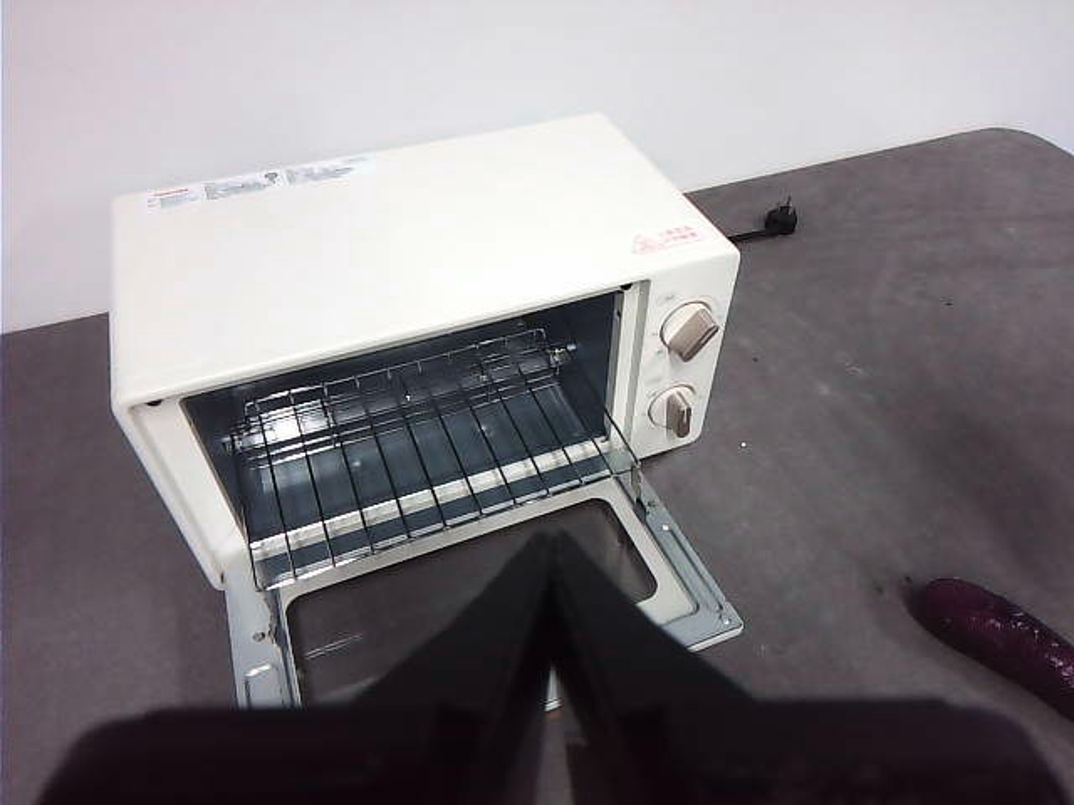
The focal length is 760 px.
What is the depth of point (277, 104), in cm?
68.1
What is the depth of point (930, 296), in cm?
77.4
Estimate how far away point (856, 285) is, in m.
0.786
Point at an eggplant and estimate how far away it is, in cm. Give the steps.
Location: (982, 624)
Edge pixels: (989, 667), (1023, 611)
Size in the image = √((1023 − 989)² + (667 − 611)²) = 66 px
Actual size ≈ 4.1 cm
Depth = focal length × actual size / size in the image = 760 × 4.1 / 66 = 47.2 cm
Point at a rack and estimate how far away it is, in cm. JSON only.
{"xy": [359, 465], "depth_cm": 57.5}
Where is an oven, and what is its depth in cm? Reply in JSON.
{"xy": [400, 361], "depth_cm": 61.2}
